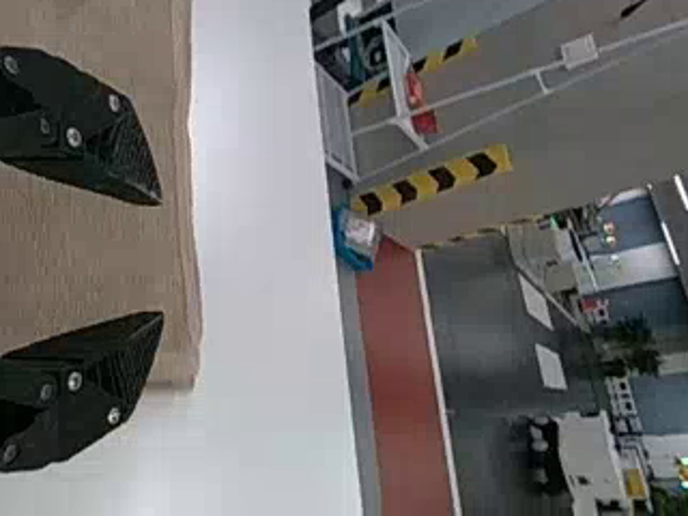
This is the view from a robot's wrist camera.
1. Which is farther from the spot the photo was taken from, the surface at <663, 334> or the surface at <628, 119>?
the surface at <663, 334>
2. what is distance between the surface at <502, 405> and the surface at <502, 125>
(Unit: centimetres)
around 283 cm
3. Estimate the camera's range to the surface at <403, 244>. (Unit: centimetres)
around 287 cm
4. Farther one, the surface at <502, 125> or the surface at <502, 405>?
the surface at <502, 405>
